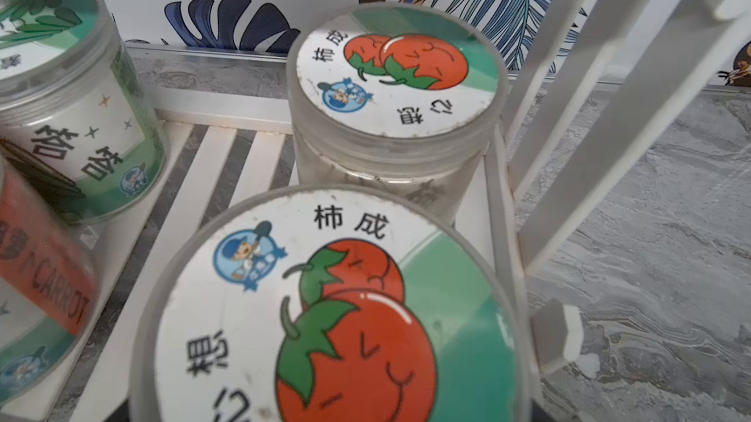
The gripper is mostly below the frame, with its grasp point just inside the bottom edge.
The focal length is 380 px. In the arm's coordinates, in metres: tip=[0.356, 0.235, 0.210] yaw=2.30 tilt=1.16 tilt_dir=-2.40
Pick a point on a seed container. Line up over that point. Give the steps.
Seed container: at (335, 367)
Where the gripper would land: (334, 405)
Error right in the image ~ 0.002 m
Error up in the image ~ -0.003 m
Image right, in the arm's axes = (cos(yaw), sin(yaw)) = (cos(2.30), sin(2.30)) = (-0.666, 0.746)
Image up, in the arm's axes = (-sin(yaw), cos(yaw)) = (-0.746, -0.666)
Move = error right * image right + error up * image up = 0.002 * (-0.666, 0.746) + (-0.003) * (-0.746, -0.666) = (0.001, 0.003) m
Goal = tip + move = (0.356, 0.235) + (0.001, 0.003) = (0.357, 0.238) m
Length of the move = sqrt(0.001**2 + 0.003**2) = 0.003 m
Lined up already (within 0.02 m)? 0.003 < 0.02, so yes
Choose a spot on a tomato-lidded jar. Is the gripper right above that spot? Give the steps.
Tomato-lidded jar: at (392, 91)
Where the gripper would land: (334, 405)
Error right in the image ~ 0.021 m
Error up in the image ~ 0.088 m
Image right, in the arm's axes = (cos(yaw), sin(yaw)) = (cos(2.30), sin(2.30)) = (-0.666, 0.746)
Image up, in the arm's axes = (-sin(yaw), cos(yaw)) = (-0.746, -0.666)
Move = error right * image right + error up * image up = 0.021 * (-0.666, 0.746) + 0.088 * (-0.746, -0.666) = (-0.080, -0.043) m
Goal = tip + move = (0.356, 0.235) + (-0.080, -0.043) = (0.276, 0.192) m
Length of the move = sqrt((-0.080)**2 + (-0.043)**2) = 0.091 m
Lined up (within 0.02 m)? 0.091 >= 0.02, so no
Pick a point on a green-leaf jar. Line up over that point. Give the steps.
Green-leaf jar: at (34, 91)
Where the gripper would land: (334, 405)
Error right in the image ~ -0.118 m
Error up in the image ~ 0.100 m
Image right, in the arm's axes = (cos(yaw), sin(yaw)) = (cos(2.30), sin(2.30)) = (-0.666, 0.746)
Image up, in the arm's axes = (-sin(yaw), cos(yaw)) = (-0.746, -0.666)
Move = error right * image right + error up * image up = -0.118 * (-0.666, 0.746) + 0.100 * (-0.746, -0.666) = (0.004, -0.155) m
Goal = tip + move = (0.356, 0.235) + (0.004, -0.155) = (0.360, 0.080) m
Length of the move = sqrt(0.004**2 + (-0.155)**2) = 0.155 m
Lined up already (within 0.02 m)? 0.155 >= 0.02, so no
